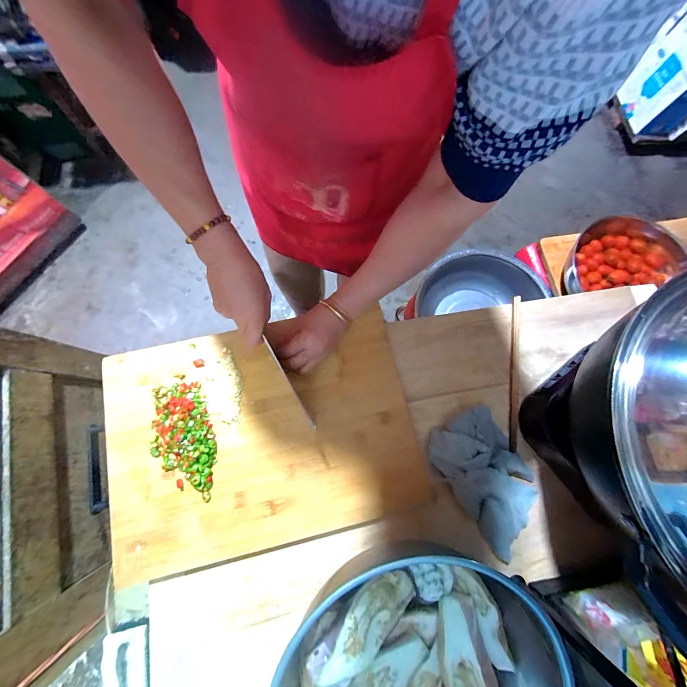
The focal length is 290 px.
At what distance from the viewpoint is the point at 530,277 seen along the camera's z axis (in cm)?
84.8

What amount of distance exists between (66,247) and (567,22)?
1.917 metres

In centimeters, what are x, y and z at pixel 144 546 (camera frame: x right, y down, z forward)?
(-27.4, 27.9, 39.9)

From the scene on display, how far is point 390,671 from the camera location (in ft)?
1.065

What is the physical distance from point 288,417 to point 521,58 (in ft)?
1.420

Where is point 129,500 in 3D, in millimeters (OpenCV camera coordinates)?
(-307, 225, 416)

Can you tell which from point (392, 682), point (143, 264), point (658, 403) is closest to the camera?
point (658, 403)

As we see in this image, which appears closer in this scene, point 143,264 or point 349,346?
point 349,346

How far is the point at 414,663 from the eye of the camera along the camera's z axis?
32.8 centimetres

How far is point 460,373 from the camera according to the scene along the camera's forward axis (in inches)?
19.20

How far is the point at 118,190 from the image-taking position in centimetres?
149.1

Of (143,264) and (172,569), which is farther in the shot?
(143,264)

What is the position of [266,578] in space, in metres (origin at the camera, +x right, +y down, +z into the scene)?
(-0.115, 0.349, 0.430)

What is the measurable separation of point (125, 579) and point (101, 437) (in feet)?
0.650

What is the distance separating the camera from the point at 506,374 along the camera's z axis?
0.486 meters

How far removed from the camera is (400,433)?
43.9 cm

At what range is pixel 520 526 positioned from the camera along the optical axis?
0.430 m

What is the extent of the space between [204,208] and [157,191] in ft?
0.153

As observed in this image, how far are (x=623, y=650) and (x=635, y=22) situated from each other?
0.517m

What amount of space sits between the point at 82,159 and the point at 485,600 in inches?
91.01

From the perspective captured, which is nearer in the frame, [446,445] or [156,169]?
[156,169]

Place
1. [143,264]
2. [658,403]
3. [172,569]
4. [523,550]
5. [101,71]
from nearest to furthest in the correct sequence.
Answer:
[101,71]
[658,403]
[172,569]
[523,550]
[143,264]

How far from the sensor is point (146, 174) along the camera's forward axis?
0.994 feet
